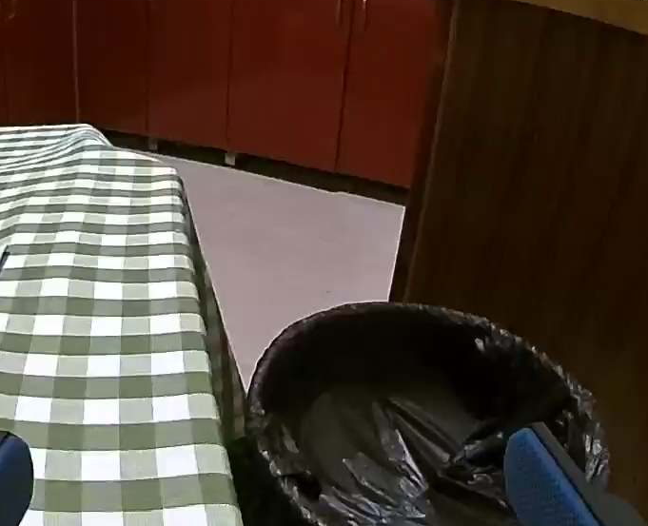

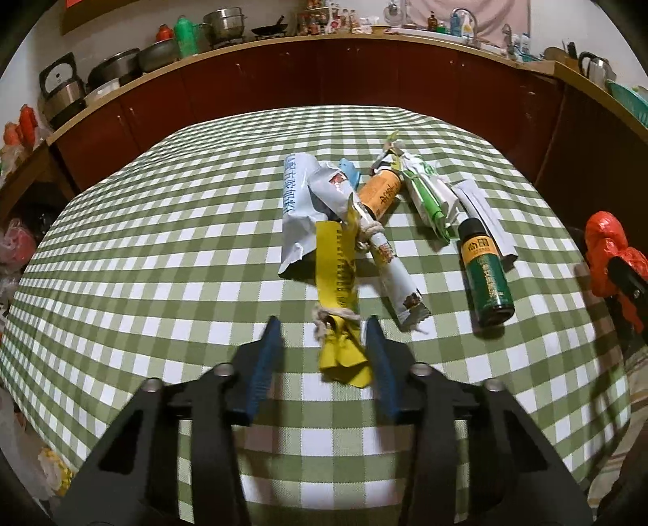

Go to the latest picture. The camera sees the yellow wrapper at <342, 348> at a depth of 4.5 inches.
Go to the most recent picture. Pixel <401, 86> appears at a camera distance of 52.3 inches.
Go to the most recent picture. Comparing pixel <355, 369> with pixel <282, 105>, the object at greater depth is pixel <282, 105>.
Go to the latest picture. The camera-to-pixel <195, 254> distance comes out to 6.9 inches.
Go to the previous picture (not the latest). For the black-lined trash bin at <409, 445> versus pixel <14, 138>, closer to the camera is the black-lined trash bin at <409, 445>.
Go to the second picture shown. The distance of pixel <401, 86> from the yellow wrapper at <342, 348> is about 70.7 inches.
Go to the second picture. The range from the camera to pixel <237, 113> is 47.4 inches.
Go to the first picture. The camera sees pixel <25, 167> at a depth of 17.1 inches.
